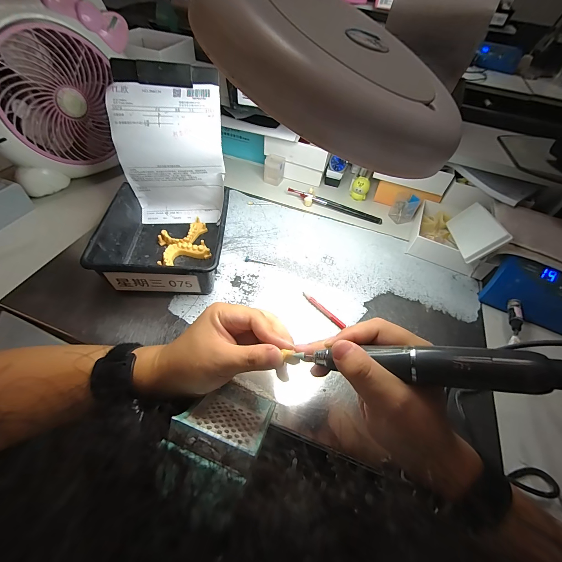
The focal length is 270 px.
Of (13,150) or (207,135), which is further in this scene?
(13,150)

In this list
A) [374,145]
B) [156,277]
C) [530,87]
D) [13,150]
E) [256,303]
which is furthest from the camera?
[530,87]

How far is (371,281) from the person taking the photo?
0.428 m

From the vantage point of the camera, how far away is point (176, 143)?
384 mm

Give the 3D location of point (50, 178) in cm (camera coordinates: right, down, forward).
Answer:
(-40.7, -18.0, 47.9)

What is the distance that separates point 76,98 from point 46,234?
0.761 ft

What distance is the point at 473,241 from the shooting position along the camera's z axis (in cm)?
40.1

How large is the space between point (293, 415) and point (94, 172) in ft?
1.849

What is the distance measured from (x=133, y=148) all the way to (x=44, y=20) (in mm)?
216

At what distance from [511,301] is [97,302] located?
584mm

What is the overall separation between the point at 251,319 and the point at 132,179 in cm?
32.6

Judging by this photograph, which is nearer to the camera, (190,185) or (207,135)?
(207,135)

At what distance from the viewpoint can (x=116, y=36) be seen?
45.3 centimetres

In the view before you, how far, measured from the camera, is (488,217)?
41.5cm

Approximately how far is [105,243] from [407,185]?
0.518 metres

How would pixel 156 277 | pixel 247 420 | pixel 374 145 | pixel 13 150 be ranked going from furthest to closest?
pixel 13 150 → pixel 156 277 → pixel 247 420 → pixel 374 145

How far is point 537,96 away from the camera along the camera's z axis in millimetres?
1244

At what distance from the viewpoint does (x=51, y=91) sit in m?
0.434

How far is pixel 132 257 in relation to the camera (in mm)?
416

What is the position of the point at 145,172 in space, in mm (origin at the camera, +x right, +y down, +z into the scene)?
(-205, -164, 414)

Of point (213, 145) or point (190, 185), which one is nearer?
point (213, 145)

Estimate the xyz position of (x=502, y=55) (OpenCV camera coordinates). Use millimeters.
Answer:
(1126, -1146, 1381)

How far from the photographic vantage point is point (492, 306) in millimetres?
412
